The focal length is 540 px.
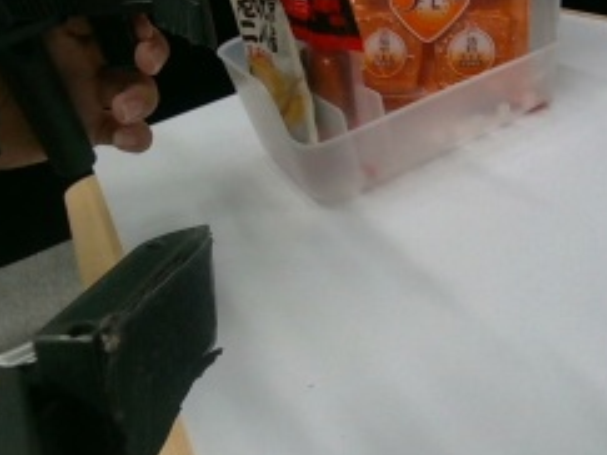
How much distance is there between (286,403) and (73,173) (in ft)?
0.564

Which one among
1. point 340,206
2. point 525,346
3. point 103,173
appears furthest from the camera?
point 103,173

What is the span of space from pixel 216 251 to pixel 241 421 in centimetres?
14.2

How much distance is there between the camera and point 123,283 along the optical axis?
77 millimetres

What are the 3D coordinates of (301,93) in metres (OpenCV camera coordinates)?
(-0.001, -0.087, 0.358)

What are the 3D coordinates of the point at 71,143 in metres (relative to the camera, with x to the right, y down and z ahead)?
(-0.122, -0.044, 0.303)

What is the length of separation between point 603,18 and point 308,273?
456mm

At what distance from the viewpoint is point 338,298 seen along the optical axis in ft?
0.982

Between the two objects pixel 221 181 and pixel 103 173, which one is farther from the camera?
pixel 103 173

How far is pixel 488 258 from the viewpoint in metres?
0.291

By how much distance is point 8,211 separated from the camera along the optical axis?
1462mm

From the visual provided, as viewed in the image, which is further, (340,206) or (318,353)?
(340,206)

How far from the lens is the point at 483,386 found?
0.228 meters

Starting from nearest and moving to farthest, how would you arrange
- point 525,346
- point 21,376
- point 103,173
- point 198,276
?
point 21,376
point 198,276
point 525,346
point 103,173

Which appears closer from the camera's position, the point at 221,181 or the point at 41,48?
the point at 41,48

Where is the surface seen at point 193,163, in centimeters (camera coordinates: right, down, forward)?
(-9.3, -5.5, 48.3)

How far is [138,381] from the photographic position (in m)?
0.070

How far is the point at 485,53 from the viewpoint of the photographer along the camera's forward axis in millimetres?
400

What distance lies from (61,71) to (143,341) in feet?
0.860

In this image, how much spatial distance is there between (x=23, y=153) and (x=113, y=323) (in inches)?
11.41

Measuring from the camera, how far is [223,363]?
0.284 metres

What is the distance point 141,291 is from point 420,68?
387 millimetres

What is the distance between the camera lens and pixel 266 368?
0.896 ft
